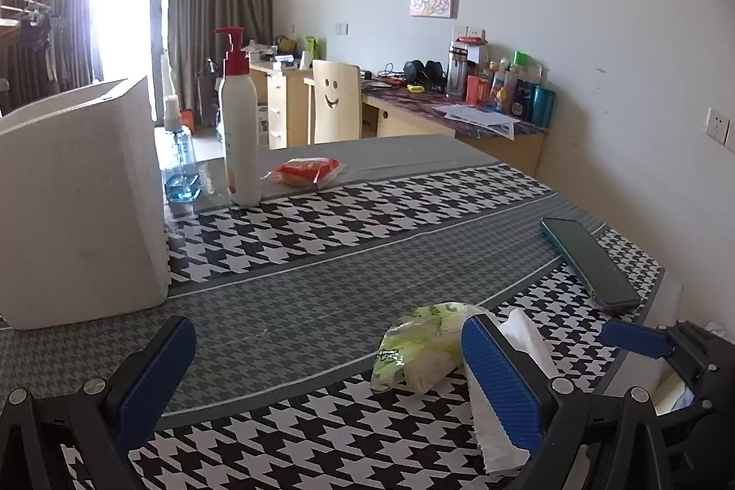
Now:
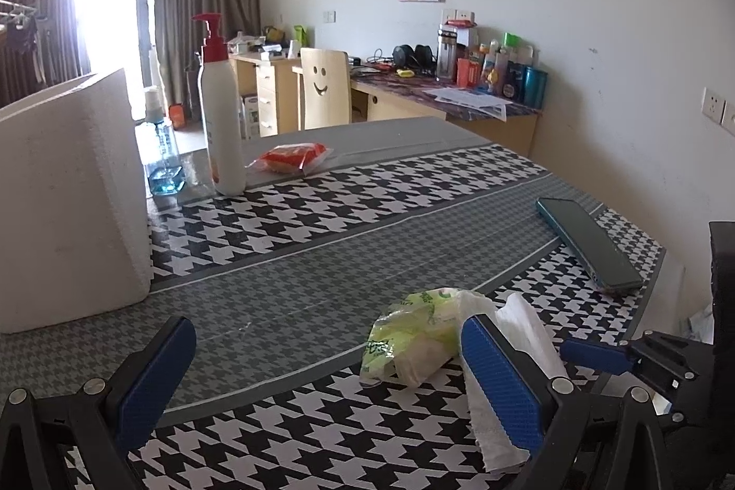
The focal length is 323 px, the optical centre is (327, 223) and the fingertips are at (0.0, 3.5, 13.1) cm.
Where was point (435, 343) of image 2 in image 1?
[443, 353]
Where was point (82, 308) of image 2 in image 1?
[100, 310]
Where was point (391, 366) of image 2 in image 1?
[401, 374]
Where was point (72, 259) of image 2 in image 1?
[94, 262]
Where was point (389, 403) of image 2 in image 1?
[397, 408]
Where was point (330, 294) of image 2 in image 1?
[342, 305]
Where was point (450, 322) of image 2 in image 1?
[456, 334]
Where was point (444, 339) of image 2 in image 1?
[450, 350]
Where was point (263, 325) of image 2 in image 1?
[279, 332]
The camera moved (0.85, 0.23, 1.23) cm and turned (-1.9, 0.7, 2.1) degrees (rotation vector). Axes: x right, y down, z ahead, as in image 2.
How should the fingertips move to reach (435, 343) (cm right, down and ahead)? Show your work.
Same point in image 1: (443, 353)
Lens distortion: too large to triangulate
Depth ≈ 16.1 cm
Right of the camera ≈ 5.9 cm
Down from the camera ≈ 6.6 cm
From the fingertips = (right, down, depth) - fingertips = (5.9, 6.6, 16.1) - (0.0, 3.5, 13.1) = (5.9, 3.1, 3.0) cm
Between the fingers? no
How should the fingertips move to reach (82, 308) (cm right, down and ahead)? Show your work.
Same point in image 1: (100, 310)
Lens distortion: too large to triangulate
Depth ≈ 18.0 cm
Right of the camera ≈ -17.9 cm
Down from the camera ≈ 6.2 cm
From the fingertips = (right, down, depth) - fingertips = (-17.9, 6.2, 18.0) - (0.0, 3.5, 13.1) = (-17.9, 2.7, 4.9) cm
Between the fingers? no
